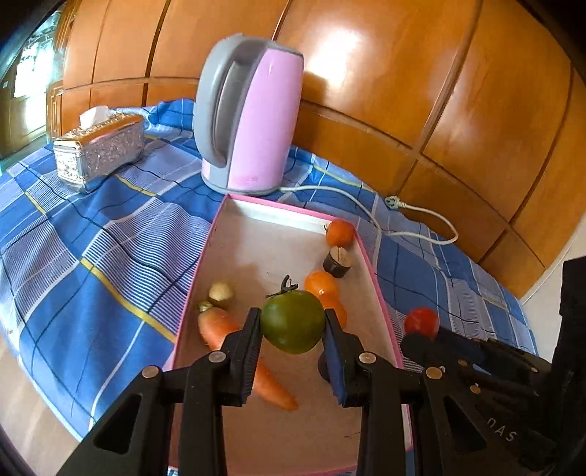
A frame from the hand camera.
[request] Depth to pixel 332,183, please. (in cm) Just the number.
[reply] 48.3
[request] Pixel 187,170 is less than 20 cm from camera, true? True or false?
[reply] false
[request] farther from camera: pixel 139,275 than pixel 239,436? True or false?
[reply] true
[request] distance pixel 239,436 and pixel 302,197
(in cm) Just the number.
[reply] 35.7
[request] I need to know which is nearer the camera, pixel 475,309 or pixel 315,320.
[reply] pixel 315,320
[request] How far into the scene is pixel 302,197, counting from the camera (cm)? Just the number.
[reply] 38.5
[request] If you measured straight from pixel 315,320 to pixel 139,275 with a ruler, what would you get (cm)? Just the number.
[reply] 18.2
